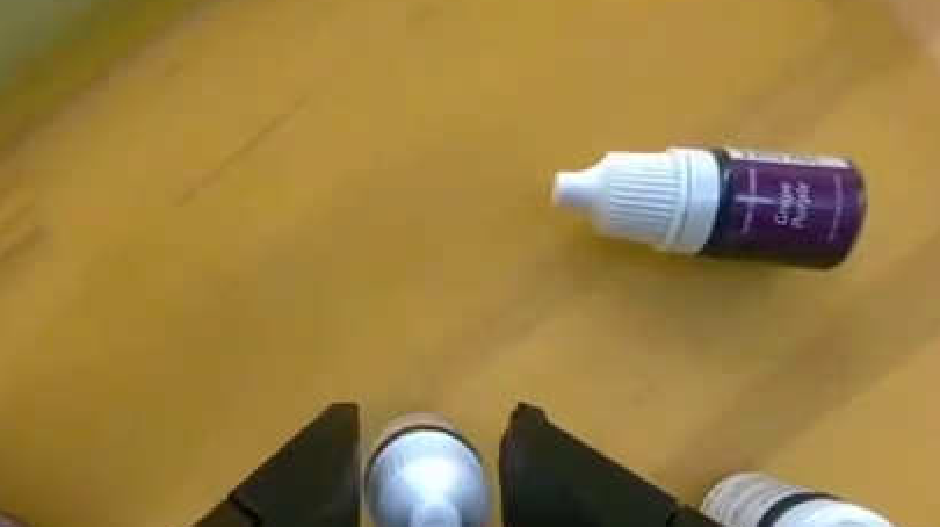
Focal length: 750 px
Longest side of the purple bottle at x=711, y=203 — how long? No need to be exact. Answer: It's about 5 centimeters long.
Estimate the distance that separates the small white-capped bottle at x=428, y=497 and the purple bottle at x=711, y=203. No need to be exact. Answer: About 7 centimeters, straight-line.
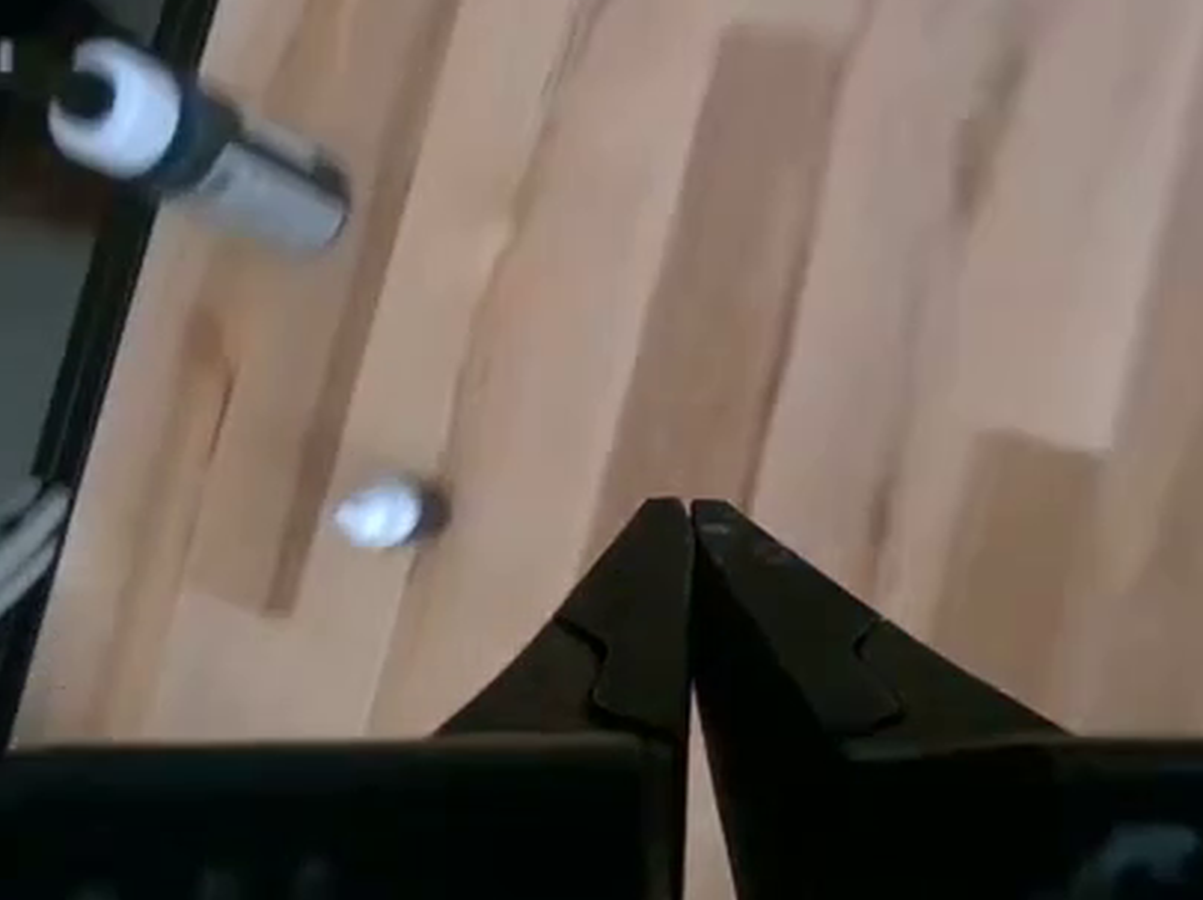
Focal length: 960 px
Longest side of the small bottle at x=221, y=164 — how long? No need to be exact. Answer: It's about 9 centimeters long.
